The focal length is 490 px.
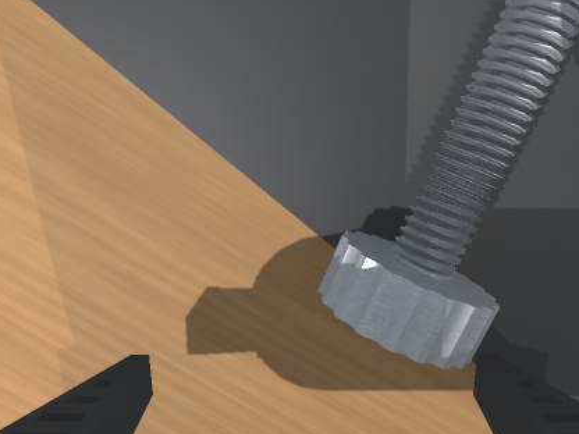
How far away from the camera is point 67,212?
135 mm

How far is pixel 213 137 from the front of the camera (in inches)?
5.00

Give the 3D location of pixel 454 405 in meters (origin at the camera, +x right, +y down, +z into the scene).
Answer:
(0.049, 0.056, 0.141)

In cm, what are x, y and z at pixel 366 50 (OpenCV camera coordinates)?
(1.9, -4.1, 12.1)

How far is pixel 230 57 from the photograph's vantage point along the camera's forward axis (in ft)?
0.404

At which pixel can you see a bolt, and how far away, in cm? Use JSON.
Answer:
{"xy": [504, 95], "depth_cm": 9.8}

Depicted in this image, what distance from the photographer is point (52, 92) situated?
129mm

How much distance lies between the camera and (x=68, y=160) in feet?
0.434

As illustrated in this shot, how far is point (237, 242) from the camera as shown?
0.441ft

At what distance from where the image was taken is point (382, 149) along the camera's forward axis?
126 mm

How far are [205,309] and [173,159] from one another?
1.68 inches

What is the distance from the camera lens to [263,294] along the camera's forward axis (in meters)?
0.137

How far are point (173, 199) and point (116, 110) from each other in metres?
0.027
